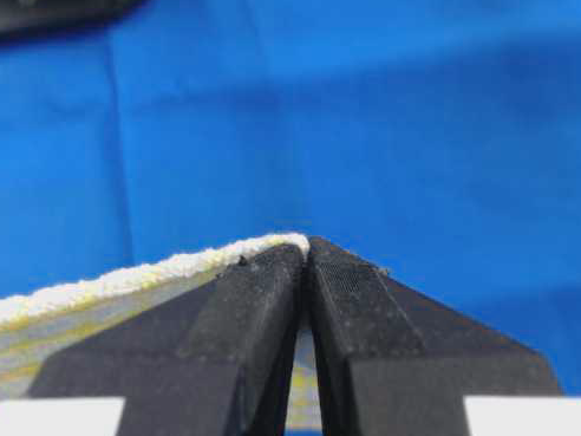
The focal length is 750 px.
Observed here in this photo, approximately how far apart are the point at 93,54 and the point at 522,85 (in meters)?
0.22

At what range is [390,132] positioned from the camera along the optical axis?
36.8 centimetres

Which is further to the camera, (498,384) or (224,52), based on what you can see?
(224,52)

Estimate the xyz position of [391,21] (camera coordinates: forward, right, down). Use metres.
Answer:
(0.395, 0.053, -0.103)

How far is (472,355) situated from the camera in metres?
0.09

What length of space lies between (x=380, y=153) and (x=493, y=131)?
5.5 cm

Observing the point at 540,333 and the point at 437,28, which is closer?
the point at 540,333

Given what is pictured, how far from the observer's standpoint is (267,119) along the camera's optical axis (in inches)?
14.78

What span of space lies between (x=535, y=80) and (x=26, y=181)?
256 millimetres

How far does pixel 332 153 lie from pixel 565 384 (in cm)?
14.9

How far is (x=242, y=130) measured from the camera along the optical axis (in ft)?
1.23

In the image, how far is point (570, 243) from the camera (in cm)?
32.3

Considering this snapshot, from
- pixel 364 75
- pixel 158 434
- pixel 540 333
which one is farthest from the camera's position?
pixel 364 75

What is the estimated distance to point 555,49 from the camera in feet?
1.25

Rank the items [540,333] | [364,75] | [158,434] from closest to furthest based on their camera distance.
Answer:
[158,434]
[540,333]
[364,75]

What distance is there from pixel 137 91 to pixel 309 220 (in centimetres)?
11.8

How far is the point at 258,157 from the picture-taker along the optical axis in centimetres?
36.5

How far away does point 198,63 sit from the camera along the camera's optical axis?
39.0 centimetres

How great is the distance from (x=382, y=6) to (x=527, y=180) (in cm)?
12.5

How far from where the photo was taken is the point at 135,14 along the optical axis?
40.4cm

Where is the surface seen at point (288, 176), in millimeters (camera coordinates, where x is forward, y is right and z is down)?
(358, -1, -20)

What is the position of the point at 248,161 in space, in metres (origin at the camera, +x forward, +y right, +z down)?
(0.364, -0.020, -0.027)

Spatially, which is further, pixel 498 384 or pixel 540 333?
pixel 540 333
